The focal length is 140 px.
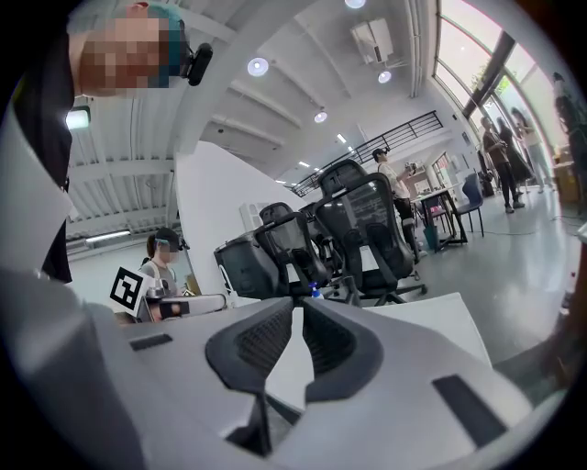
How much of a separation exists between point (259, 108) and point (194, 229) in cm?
537.0

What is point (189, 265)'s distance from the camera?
2.751 meters

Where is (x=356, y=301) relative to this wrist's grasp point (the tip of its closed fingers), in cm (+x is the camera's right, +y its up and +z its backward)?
(19.8, -18.0, -29.7)

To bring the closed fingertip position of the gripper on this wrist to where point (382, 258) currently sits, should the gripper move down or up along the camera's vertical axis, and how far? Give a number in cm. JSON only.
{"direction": "down", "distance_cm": 11.4}

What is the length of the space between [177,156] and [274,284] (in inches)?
76.50

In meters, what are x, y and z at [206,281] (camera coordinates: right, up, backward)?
(-0.965, -0.545, -1.269)

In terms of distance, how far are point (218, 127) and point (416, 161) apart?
765.5 centimetres

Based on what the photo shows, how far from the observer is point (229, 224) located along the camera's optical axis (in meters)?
2.432

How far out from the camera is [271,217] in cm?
106.9

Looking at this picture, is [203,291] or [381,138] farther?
[381,138]

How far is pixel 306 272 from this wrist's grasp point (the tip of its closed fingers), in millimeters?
1042

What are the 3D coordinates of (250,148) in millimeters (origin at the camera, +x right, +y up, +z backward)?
(-2156, 3767, -5661)

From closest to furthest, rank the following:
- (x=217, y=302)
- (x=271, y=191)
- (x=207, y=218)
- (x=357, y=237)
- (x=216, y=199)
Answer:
(x=217, y=302) < (x=357, y=237) < (x=207, y=218) < (x=216, y=199) < (x=271, y=191)

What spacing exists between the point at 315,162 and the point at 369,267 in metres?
6.253

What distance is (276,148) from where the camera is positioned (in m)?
6.389

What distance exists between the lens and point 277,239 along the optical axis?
113.9cm

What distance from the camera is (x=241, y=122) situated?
4.450m

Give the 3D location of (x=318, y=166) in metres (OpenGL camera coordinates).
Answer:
(0.973, 2.942, -6.053)

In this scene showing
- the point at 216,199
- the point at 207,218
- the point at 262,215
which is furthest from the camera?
the point at 216,199

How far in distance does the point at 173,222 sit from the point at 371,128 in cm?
733.6

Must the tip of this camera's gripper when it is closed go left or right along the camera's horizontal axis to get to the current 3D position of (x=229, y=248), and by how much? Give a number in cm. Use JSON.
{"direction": "left", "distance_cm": 68.2}

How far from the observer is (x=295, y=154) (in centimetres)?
617.9

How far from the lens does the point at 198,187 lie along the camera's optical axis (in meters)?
1.489

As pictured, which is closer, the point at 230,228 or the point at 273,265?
the point at 273,265

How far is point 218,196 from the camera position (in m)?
2.423

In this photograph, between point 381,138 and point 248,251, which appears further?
point 381,138

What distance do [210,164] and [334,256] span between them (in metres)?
3.020
